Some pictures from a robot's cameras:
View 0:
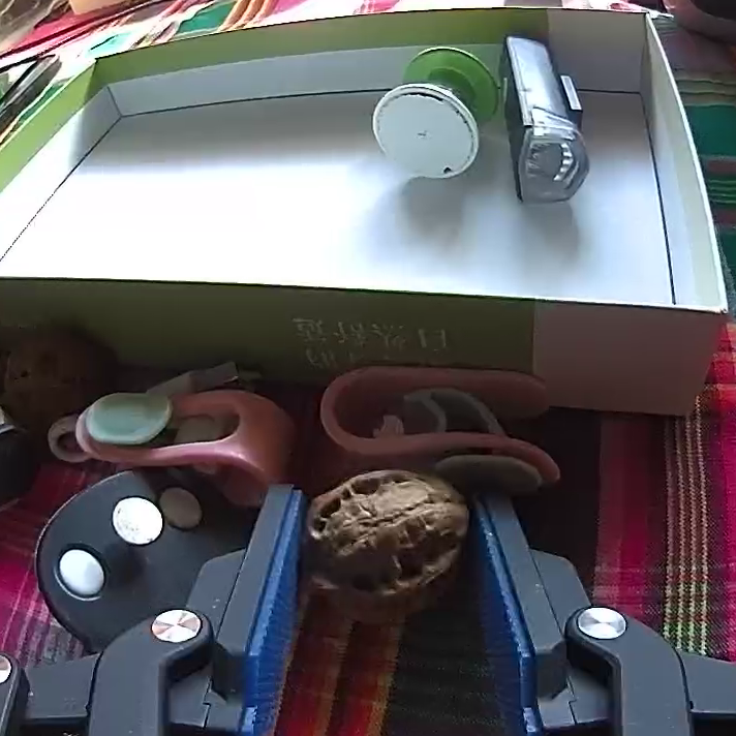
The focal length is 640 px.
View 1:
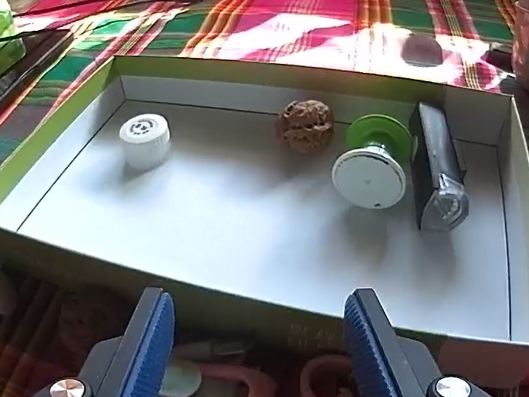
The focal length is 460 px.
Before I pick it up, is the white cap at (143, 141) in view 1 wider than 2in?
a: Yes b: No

b

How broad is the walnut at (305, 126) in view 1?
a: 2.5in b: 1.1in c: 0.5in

b

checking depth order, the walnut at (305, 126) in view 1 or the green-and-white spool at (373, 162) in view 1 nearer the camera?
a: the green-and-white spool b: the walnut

a

